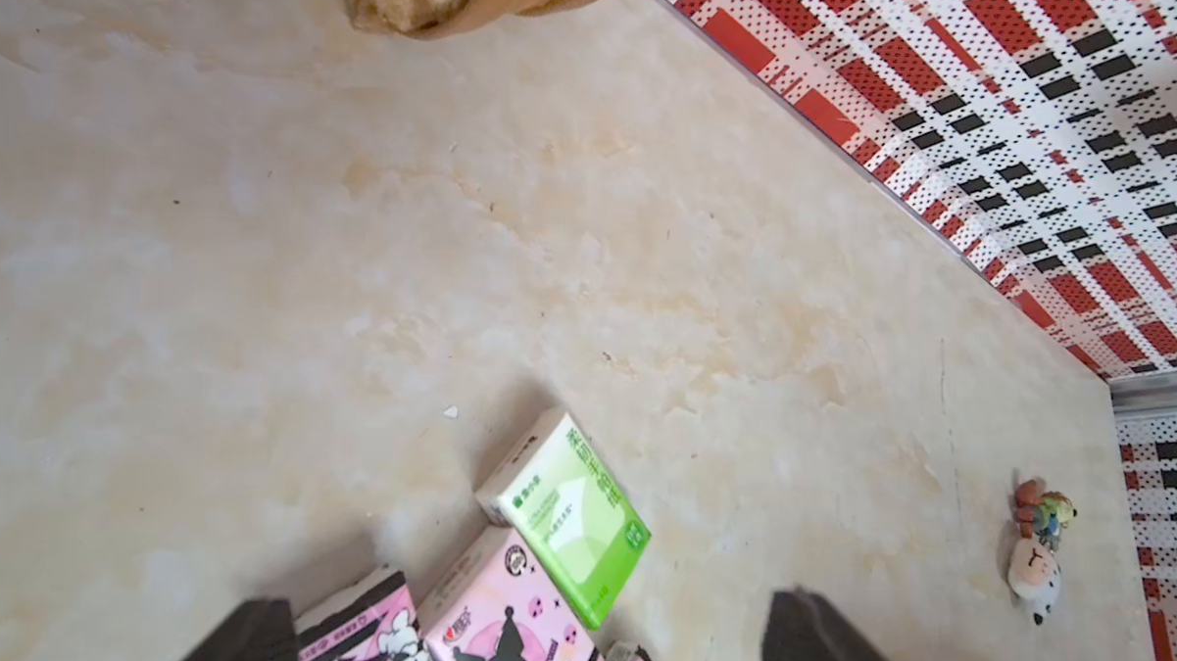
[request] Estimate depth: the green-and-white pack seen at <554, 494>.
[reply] That's 29 cm.
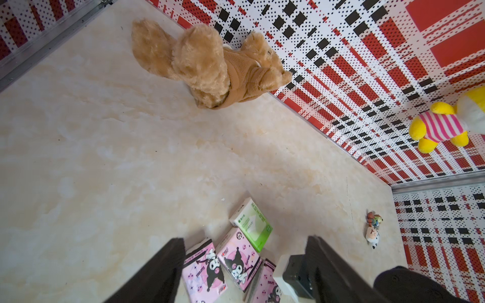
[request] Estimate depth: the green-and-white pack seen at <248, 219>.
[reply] That's 31 cm.
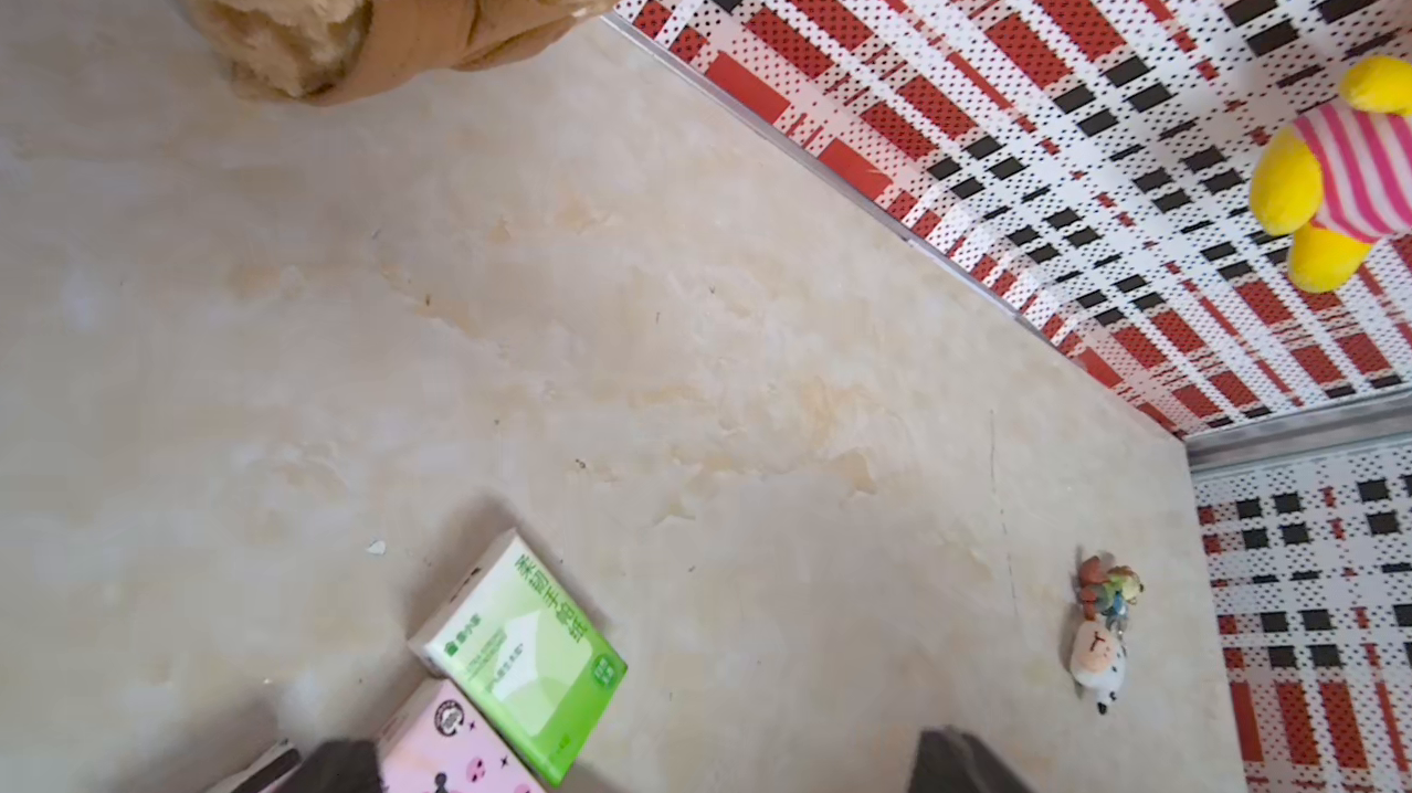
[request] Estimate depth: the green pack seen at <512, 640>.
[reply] That's 28 cm.
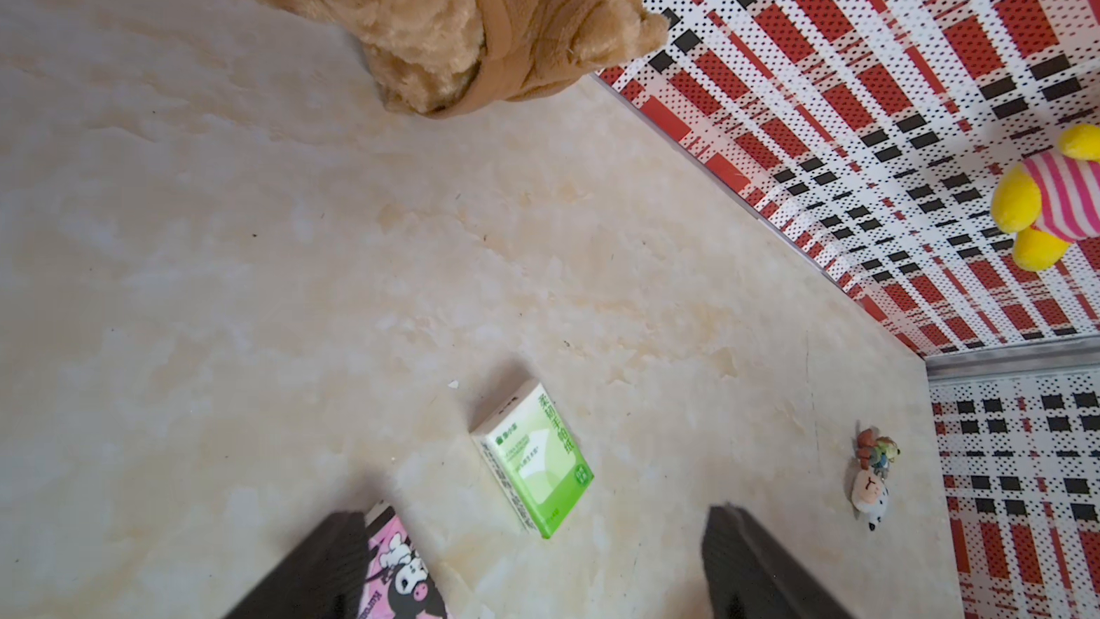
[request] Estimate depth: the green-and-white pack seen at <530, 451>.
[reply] That's 29 cm.
